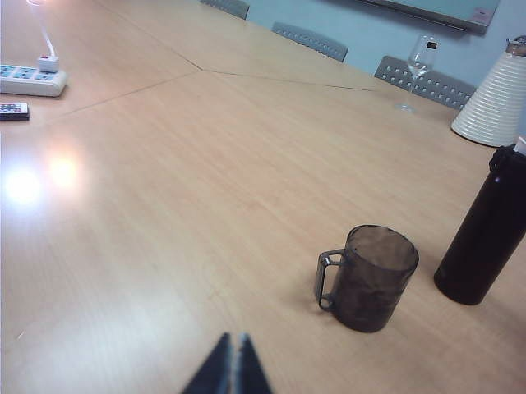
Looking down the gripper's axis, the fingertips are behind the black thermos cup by 224 millimeters.
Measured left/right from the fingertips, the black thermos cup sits 266 millimeters to the right.
